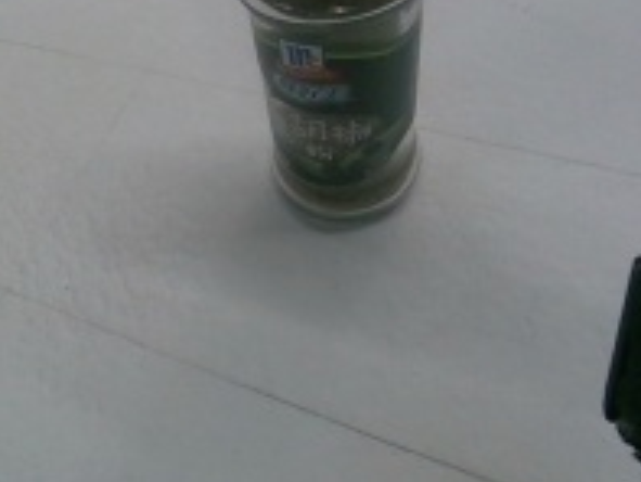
(1) How far does the camera sit from the jar at (x=333, y=43)? No need to be exact.
Solution: roughly 6 in
(2) Looking at this photo, what's the depth of pixel (x=590, y=350)? No need to be exact.
Solution: roughly 7 in
(3) Tell me the distance from the viewpoint to pixel (x=366, y=122). No need to be exact.
Solution: roughly 7 in
(4) Depth of pixel (x=30, y=193) from the viewer? No need to be exact.
Solution: roughly 9 in
